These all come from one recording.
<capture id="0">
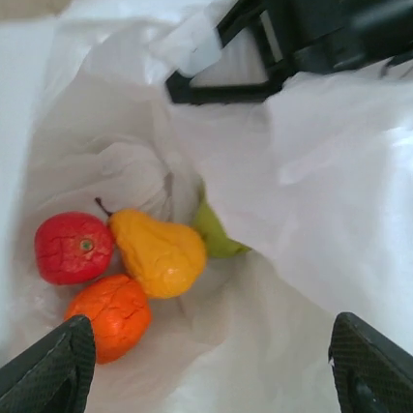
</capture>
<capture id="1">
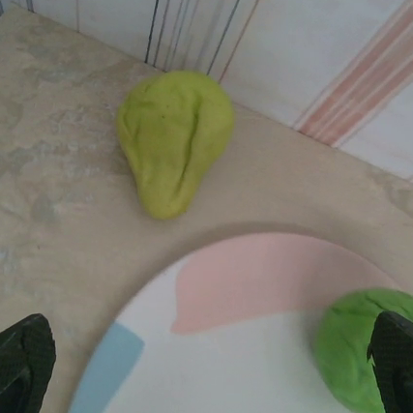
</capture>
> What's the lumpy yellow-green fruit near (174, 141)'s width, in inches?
2.4 inches
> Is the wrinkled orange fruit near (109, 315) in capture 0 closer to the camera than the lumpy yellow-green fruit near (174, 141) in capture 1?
Nope
